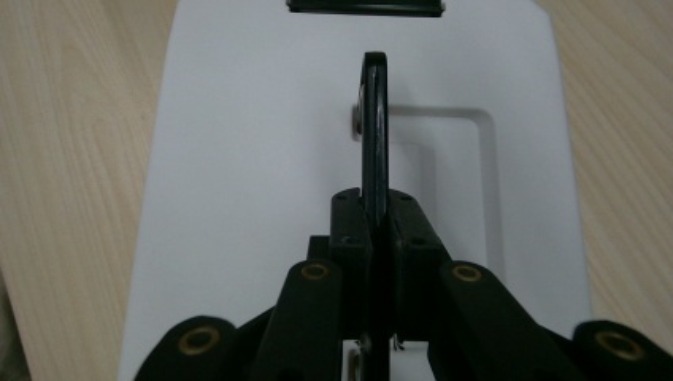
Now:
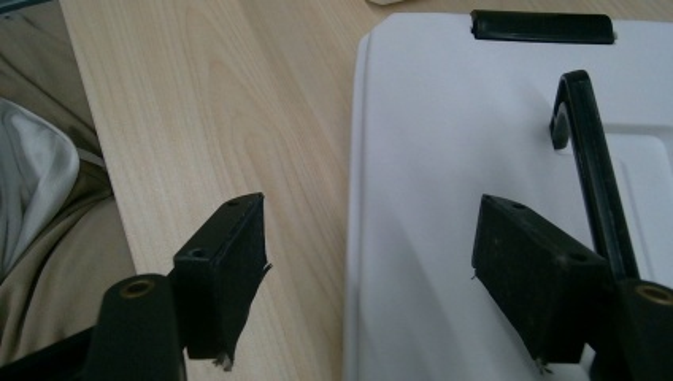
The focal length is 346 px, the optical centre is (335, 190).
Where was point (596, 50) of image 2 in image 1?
[419, 23]
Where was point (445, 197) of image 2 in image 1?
[238, 187]
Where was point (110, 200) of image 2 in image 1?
hidden
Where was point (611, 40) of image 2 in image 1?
[438, 12]
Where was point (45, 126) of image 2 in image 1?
out of view
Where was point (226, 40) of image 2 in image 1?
[78, 21]
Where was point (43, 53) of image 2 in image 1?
out of view
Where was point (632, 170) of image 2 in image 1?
[437, 154]
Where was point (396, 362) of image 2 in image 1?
hidden
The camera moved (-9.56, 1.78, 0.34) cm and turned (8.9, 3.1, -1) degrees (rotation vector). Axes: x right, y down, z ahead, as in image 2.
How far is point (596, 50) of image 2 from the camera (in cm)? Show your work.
In image 1: (419, 23)
Lens distortion: small
With the camera's turn undone = (419, 23) rotated by (-8.9, -3.1, 1) degrees = (397, 88)
Parallax in x = 397 - 596 = -199 px
Pixels from centre = 397 - 335 = 62 px
Depth = (focal length · move right - pixels from centre · move ahead) / parallax = (346 · (-9.56) - 62 · 0.34) / (-199) = (-3307.76 - 21.08) / (-199) = -3328.84 / (-199) = 16.7 cm
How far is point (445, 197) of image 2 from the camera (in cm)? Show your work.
In image 1: (238, 187)
Lens distortion: small
With the camera's turn undone = (238, 187) rotated by (-8.9, -3.1, 1) degrees = (216, 240)
Parallax in x = 216 - 445 = -229 px
Pixels from centre = 216 - 335 = -119 px
Depth = (focal length · move right - pixels from centre · move ahead) / parallax = (346 · (-9.56) - (-119) · 0.34) / (-229) = (-3307.76 - (-40.46)) / (-229) = -3267.3 / (-229) = 14.3 cm
